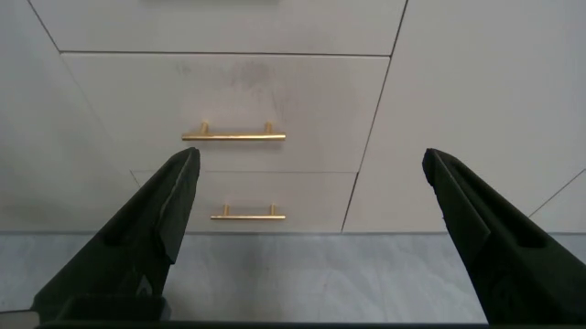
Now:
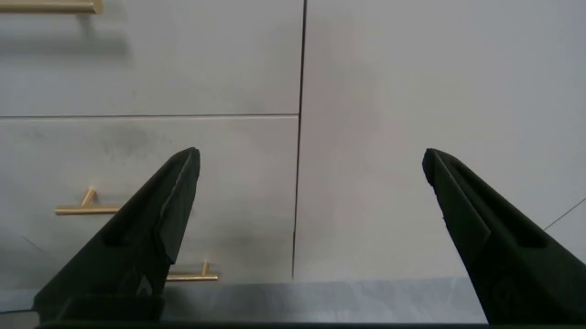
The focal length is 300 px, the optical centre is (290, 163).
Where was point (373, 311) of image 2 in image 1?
[409, 263]
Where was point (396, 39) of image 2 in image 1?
out of view
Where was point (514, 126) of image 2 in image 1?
[553, 76]
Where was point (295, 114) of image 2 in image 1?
[386, 55]
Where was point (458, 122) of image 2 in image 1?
[508, 70]
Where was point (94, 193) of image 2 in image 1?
[207, 126]
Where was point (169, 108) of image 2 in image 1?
[294, 46]
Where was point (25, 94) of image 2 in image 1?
[194, 29]
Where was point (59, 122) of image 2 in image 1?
[208, 55]
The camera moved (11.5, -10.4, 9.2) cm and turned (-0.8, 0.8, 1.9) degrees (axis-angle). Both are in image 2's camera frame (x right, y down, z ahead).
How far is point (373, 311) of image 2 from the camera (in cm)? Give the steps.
In image 1: (409, 263)
Lens distortion: small
Corrected for the turn = (409, 263) rotated by (0.8, -0.8, -1.9) degrees = (407, 254)
Disparity in y = 254 - 311 = -57 px
Pixels from centre = 254 - 163 = 91 px
Depth = (focal length * move down - pixels from centre * move ahead) / disparity = (300 * (-10.4) - 91 * 9.2) / (-57) = (-3120 - 837.2) / (-57) = -3957.2 / (-57) = 69.4 cm
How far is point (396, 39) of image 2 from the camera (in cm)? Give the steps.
In image 1: out of view, so can't triangulate
Depth ~ 25.8 cm
